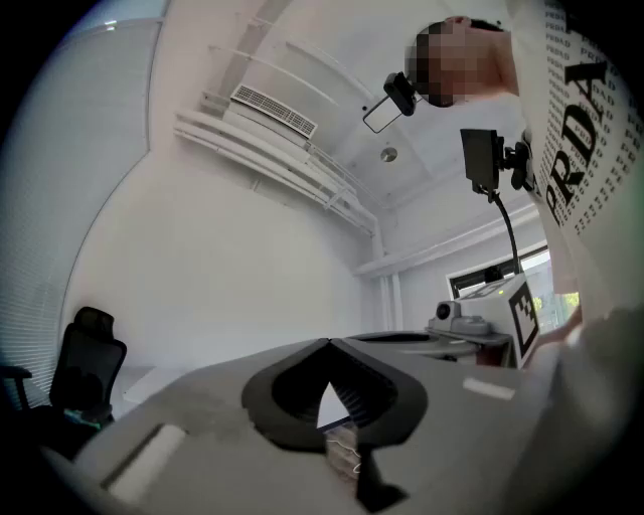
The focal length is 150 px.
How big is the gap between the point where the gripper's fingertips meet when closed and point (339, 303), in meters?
1.88

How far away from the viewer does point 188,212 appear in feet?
3.75

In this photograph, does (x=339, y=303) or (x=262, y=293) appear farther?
(x=339, y=303)

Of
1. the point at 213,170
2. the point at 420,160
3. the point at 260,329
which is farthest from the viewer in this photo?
the point at 420,160

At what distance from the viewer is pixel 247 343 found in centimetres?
113.3

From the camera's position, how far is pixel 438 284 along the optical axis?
165.7cm

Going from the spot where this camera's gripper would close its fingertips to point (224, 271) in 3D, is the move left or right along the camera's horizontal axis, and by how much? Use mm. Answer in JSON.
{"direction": "left", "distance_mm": 894}

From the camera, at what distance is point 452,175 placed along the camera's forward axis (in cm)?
175.3

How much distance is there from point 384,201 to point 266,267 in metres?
2.20

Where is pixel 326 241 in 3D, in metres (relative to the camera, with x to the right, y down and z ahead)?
(0.045, -0.235, 2.128)

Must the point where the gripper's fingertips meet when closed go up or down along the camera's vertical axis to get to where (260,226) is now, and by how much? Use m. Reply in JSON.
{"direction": "up", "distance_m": 0.403}

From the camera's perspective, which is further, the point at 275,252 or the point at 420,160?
the point at 420,160

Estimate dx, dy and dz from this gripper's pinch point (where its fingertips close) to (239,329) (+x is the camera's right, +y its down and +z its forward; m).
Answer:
(-0.724, 0.558, 1.032)

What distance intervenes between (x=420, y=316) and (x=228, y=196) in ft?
8.80

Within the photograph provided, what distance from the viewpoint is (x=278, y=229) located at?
1712 millimetres

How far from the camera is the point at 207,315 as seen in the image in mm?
1025

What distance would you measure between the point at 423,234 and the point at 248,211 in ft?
7.42

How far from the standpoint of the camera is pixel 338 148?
184.3 cm

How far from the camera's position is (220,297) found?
3.729 ft

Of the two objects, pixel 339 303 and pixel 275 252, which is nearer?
pixel 275 252

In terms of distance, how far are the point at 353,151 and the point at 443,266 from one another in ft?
6.43

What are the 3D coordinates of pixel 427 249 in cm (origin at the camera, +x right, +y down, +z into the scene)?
(116.9, -9.6, 151.7)

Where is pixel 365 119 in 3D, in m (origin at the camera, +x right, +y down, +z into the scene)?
(0.385, -1.269, 1.065)

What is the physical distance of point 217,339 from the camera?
1006 mm

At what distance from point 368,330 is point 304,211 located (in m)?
1.96

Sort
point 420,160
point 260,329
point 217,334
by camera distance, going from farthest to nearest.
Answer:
1. point 420,160
2. point 260,329
3. point 217,334

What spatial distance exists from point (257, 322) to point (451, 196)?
2872 millimetres
